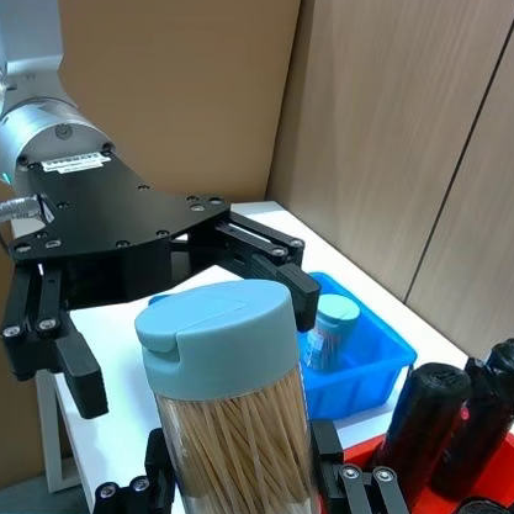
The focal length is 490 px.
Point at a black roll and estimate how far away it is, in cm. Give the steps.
Pixel: (427, 416)
Opposite edges: (392, 421), (445, 444)
Size in the image = √((445 - 392)² + (444 - 421)²) = 58 px
Real size ≈ 3.9 cm
Distance from the camera = focal length × real size / size in the image = 490 × 3.9 / 58 = 32.9 cm
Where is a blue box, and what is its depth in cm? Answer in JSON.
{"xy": [383, 348], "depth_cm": 52.4}
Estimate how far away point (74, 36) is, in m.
0.67
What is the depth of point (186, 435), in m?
0.13
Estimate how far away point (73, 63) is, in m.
0.69
